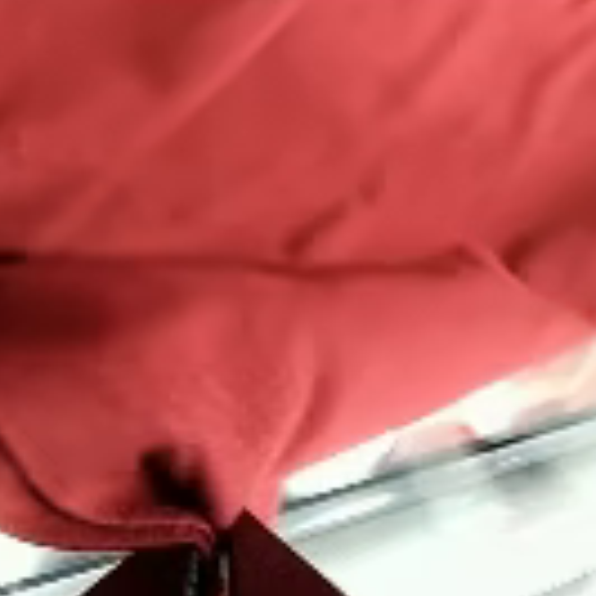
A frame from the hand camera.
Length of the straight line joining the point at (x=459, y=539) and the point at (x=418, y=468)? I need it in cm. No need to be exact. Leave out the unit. 5
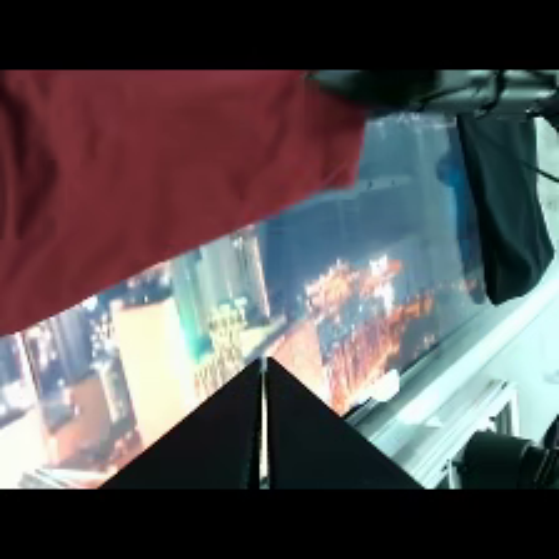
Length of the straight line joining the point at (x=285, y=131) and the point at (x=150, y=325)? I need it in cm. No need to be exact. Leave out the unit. 20
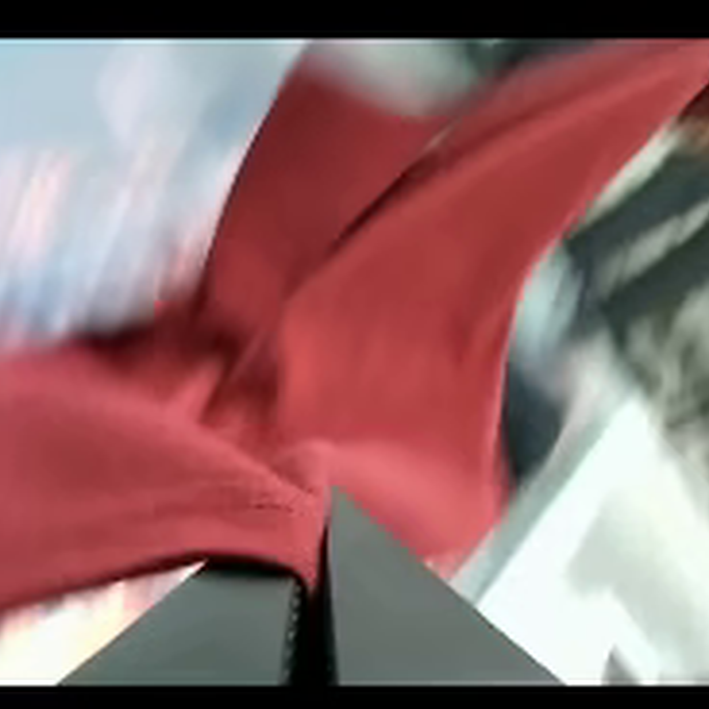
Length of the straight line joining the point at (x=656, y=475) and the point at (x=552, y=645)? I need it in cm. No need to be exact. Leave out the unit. 40
